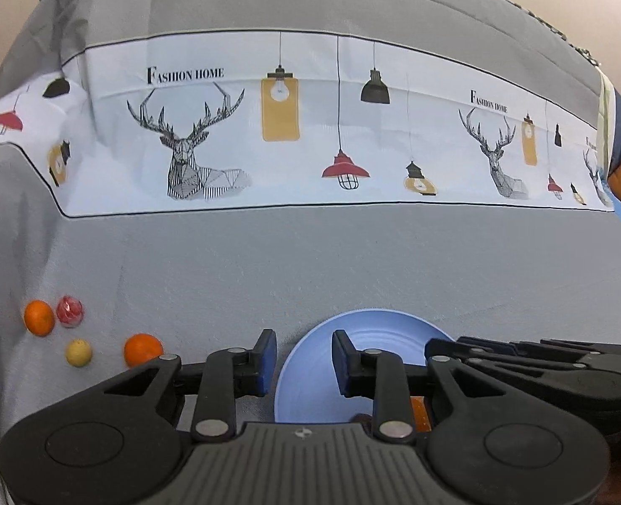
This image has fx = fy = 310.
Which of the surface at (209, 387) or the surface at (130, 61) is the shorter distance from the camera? Closer: the surface at (209, 387)
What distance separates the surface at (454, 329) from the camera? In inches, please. Approximately 12.8 in.
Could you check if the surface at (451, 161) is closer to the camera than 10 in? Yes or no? No.
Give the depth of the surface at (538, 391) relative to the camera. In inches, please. About 3.5 in.
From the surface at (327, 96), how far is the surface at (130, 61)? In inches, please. It comes to 13.1 in.
